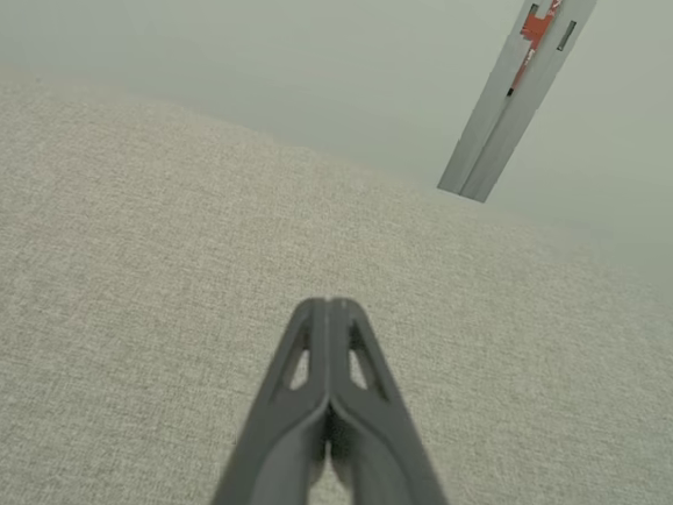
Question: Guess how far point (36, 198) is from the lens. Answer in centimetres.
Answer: Relative to the camera, point (36, 198) sits at a depth of 28.8 cm.

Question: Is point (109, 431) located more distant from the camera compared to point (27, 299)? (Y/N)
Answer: N.

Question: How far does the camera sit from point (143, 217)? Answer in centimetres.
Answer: The image puts point (143, 217) at a depth of 30.0 cm.

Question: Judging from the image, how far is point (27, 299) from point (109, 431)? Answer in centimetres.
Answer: The estimated distance from point (109, 431) to point (27, 299) is 7.4 cm.

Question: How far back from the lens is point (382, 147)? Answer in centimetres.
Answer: The camera is separated from point (382, 147) by 78.6 cm.

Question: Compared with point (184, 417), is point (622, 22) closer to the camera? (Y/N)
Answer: N.

